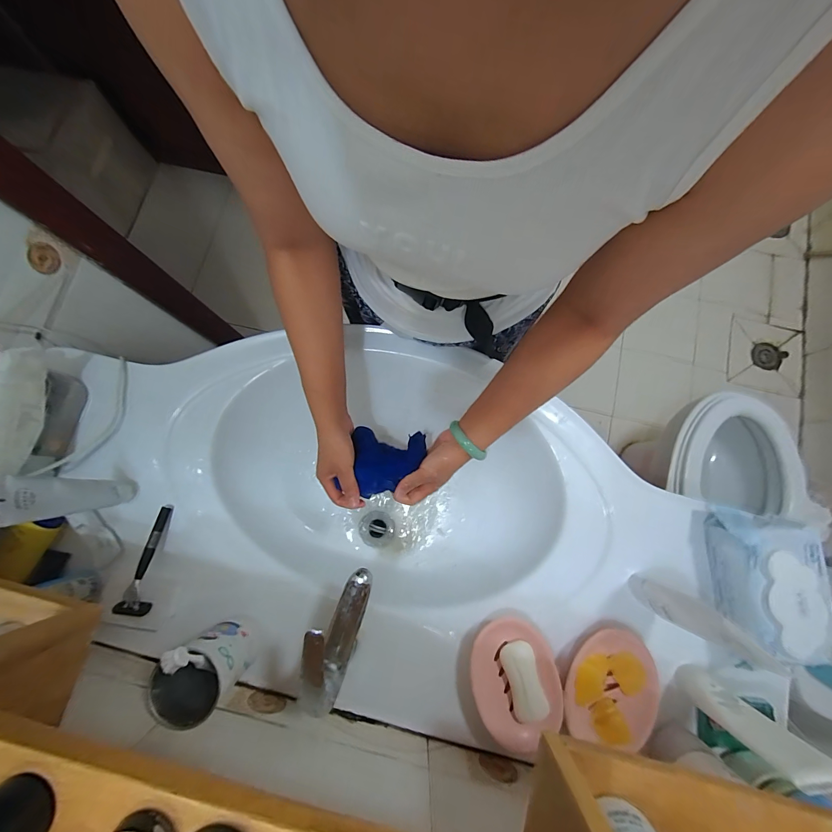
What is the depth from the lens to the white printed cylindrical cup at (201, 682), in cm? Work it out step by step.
Edge pixels: (237, 622), (157, 722)
Real size across the line of sight: about 14.6 cm
Size in the image = sqrt((237 - 157)^2 + (722 - 622)^2) = 128 px
Focal length: about 350 px
Distance from the camera = focal length * real size / size in the image = 350 * 14.6 / 128 = 39.9 cm
